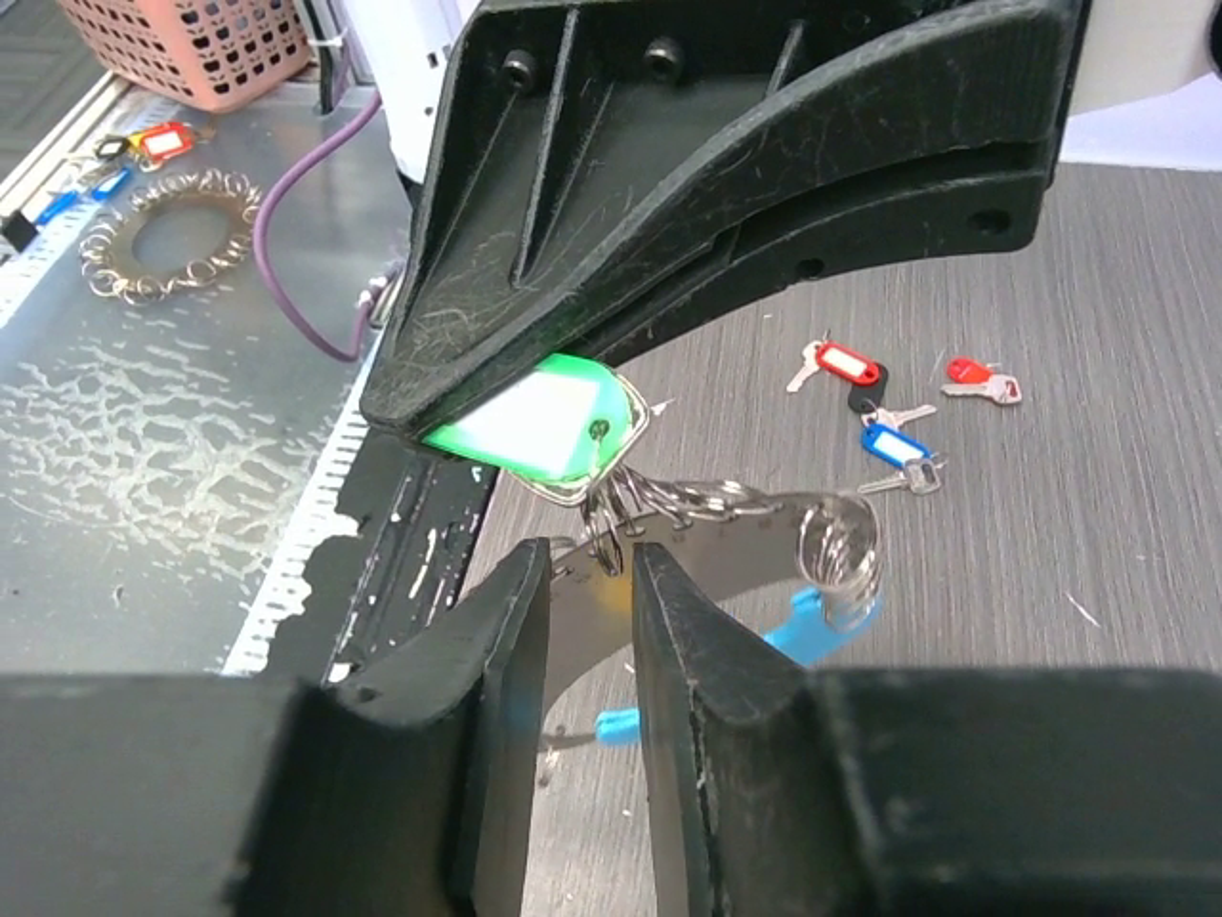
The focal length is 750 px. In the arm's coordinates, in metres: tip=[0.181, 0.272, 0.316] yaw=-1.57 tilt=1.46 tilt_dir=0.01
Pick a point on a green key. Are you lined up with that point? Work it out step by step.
Green key: pixel (541, 423)
Going straight down, the gripper lands at: (589, 556)
Gap right in the image ~ -0.007 m
Gap up in the image ~ 0.008 m
Image right, in the arm's axes = (cos(yaw), sin(yaw)) = (cos(-1.57), sin(-1.57)) = (0.001, -1.000)
Image up, in the arm's axes = (-sin(yaw), cos(yaw)) = (1.000, 0.001)
Move = gap right * image right + gap up * image up = -0.007 * (0.001, -1.000) + 0.008 * (1.000, 0.001) = (0.008, 0.007) m
Goal = tip + move = (0.181, 0.272) + (0.008, 0.007) = (0.189, 0.279) m
Distance to move = sqrt(0.008**2 + 0.007**2) = 0.011 m
Lined up (within 0.02 m)? 0.011 < 0.02, so yes
